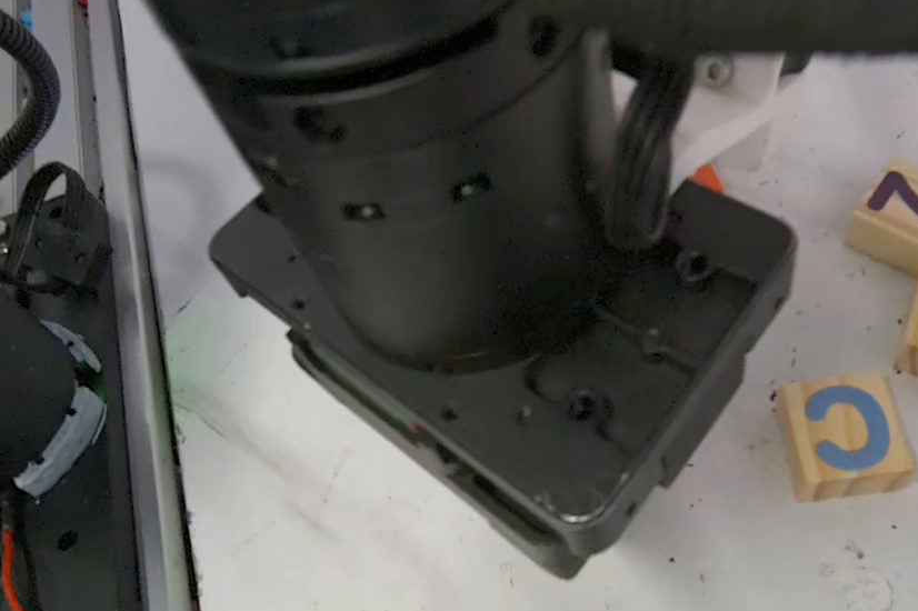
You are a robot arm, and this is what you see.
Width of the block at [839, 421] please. Around 3.2 centimeters.
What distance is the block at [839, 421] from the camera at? Around 21.0 centimeters.
